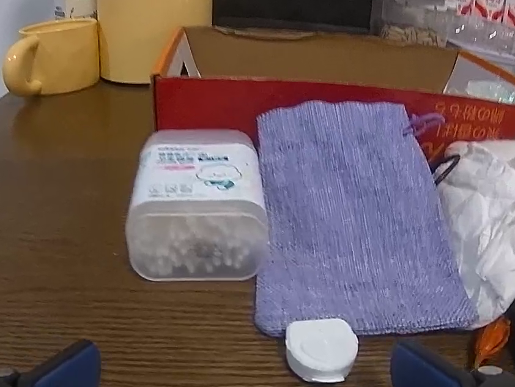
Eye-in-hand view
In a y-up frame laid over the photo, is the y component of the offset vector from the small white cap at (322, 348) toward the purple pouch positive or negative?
positive
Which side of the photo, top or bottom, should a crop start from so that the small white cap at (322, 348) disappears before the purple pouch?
bottom
